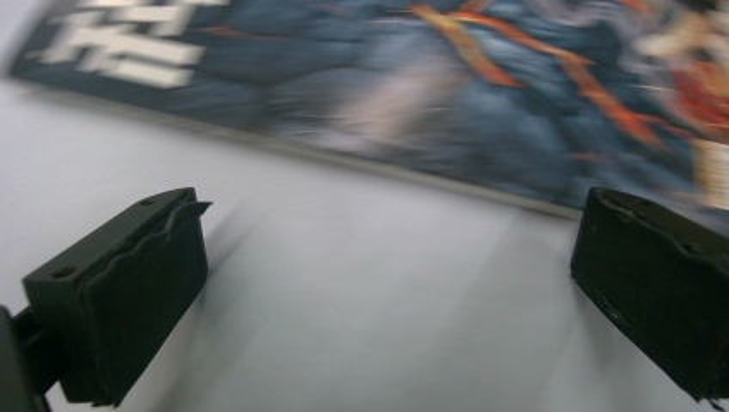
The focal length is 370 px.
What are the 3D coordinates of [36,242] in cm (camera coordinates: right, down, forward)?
(-8.5, 1.0, 9.6)

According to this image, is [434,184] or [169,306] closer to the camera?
[169,306]

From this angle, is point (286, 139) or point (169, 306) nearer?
point (169, 306)

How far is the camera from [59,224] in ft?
0.32

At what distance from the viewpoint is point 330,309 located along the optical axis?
9.1 centimetres

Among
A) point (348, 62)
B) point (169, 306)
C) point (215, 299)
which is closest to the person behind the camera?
point (169, 306)

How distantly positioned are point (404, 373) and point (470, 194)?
0.05 metres

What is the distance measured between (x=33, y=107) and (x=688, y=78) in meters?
0.20

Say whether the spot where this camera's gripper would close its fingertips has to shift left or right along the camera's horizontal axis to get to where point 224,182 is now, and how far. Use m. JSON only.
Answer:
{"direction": "left", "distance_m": 0.049}

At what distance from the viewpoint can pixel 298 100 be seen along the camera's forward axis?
109 mm

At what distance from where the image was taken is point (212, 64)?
11.3 centimetres

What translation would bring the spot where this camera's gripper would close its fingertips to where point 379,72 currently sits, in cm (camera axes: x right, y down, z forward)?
(-0.6, -4.7, 0.0)

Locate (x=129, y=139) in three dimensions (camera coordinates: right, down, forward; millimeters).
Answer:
(-68, -19, 108)

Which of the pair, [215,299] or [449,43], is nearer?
[215,299]

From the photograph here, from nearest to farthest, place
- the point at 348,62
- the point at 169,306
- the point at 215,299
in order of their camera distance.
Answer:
1. the point at 169,306
2. the point at 215,299
3. the point at 348,62

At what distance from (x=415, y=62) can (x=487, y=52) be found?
0.077ft

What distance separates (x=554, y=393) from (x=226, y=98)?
0.12m

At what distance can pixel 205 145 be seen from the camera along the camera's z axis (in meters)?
0.11

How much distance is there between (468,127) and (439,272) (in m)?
0.04

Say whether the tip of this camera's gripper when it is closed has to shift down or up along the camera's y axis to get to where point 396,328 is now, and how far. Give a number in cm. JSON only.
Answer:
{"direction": "down", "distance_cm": 2.3}

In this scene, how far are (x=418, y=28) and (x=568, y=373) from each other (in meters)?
0.11

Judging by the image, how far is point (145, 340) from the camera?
0.07m

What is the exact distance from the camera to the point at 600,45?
0.12m

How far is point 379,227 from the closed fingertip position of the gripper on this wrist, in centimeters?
1.5

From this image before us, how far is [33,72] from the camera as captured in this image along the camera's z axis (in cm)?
11.2

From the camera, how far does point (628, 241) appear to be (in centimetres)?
6.7

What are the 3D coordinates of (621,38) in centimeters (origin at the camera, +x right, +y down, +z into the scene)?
(8.4, -5.4, 11.9)
